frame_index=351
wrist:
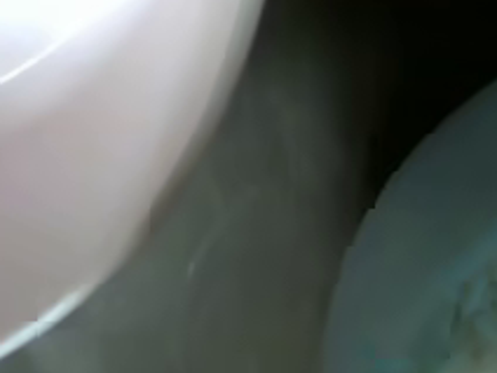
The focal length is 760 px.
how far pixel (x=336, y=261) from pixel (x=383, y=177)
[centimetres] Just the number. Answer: 1.7
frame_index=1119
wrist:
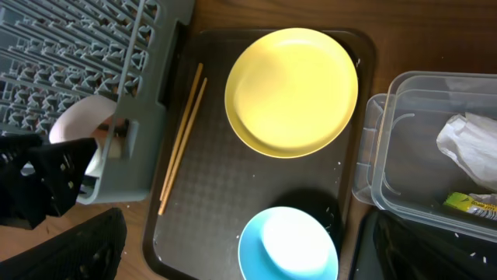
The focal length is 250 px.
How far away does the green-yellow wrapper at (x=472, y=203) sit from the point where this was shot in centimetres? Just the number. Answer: 26.0
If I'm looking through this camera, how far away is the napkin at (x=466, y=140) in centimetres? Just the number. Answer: 27.4
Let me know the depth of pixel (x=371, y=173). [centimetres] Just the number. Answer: 31.0
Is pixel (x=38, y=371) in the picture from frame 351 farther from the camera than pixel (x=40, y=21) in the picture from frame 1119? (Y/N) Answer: N
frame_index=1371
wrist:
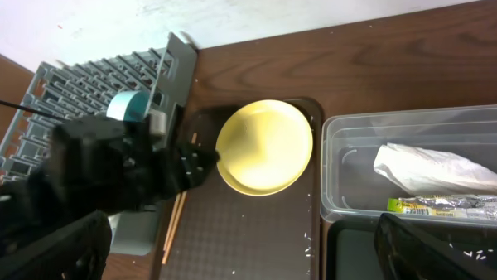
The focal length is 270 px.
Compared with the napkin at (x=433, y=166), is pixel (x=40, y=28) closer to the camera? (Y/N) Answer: N
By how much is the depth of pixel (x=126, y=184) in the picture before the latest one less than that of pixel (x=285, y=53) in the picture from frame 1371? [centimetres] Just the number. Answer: 18.3
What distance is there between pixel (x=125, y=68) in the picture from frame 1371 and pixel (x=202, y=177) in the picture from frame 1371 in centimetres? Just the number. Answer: 47.3
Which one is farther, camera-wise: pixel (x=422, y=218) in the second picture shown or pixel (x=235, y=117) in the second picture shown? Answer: pixel (x=235, y=117) in the second picture shown
